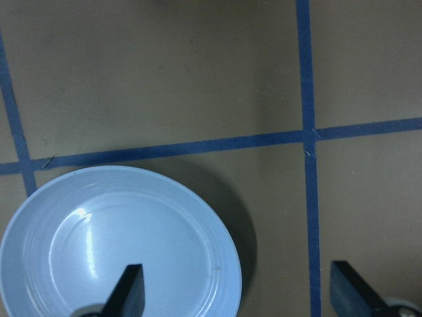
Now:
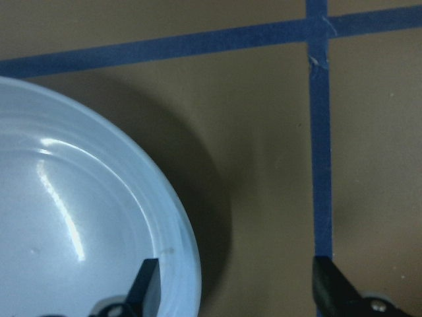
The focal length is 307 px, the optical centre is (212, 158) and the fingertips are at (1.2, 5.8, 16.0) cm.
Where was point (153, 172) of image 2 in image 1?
[212, 217]
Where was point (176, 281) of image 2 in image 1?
[221, 289]
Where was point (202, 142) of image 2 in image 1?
[241, 199]
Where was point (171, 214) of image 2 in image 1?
[220, 245]
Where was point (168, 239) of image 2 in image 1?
[218, 261]
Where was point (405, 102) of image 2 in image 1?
[361, 176]
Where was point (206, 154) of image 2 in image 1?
[243, 206]
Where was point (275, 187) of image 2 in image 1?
[284, 227]
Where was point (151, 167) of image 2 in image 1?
[211, 214]
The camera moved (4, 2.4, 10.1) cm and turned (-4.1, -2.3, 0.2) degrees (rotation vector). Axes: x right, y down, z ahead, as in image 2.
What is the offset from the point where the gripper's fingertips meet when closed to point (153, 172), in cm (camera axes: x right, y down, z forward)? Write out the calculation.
Match in image 1: (212, 217)
Lens distortion: small
With the camera's turn undone = (212, 217) rotated by (4.1, 2.3, -0.2) degrees = (224, 195)
Shift in x = 224 − 153 = 71 px
Pixels from centre = 224 − 212 = 12 px
Depth = (focal length × move right − pixels from centre × move ahead) / shift = (307 × 4 − 12 × 10.1) / 71 = (1228 − 121.2) / 71 = 1106.8 / 71 = 15.6 cm
Right of the camera = (x − centre x) × depth / focal length = (153 − 212) × 15.6 / 307 = -3.0 cm
Down from the camera = (y − centre y) × depth / focal length = (172 − 158) × 15.6 / 307 = 0.7 cm
From the fingertips = (right, down, depth) − fingertips = (-3.0, 0.7, 15.6) − (1.2, 5.8, 16.0) = (-4.2, -5.1, -0.4) cm
Between the fingers? no
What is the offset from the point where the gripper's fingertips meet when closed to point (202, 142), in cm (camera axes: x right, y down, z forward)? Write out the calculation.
Match in image 1: (241, 199)
Lens distortion: small
With the camera's turn undone = (241, 199) rotated by (4.1, 2.3, -0.2) degrees = (253, 177)
Shift in x = 253 − 202 = 51 px
Pixels from centre = 253 − 212 = 41 px
Depth = (focal length × move right − pixels from centre × move ahead) / shift = (307 × 4 − 41 × 10.1) / 51 = (1228 − 414.1) / 51 = 813.9 / 51 = 16.0 cm
Right of the camera = (x − centre x) × depth / focal length = (202 − 212) × 16.0 / 307 = -0.5 cm
Down from the camera = (y − centre y) × depth / focal length = (142 − 158) × 16.0 / 307 = -0.8 cm
From the fingertips = (right, down, depth) − fingertips = (-0.5, -0.8, 16.0) − (1.2, 5.8, 16.0) = (-1.7, -6.6, 0.0) cm
Between the fingers? no
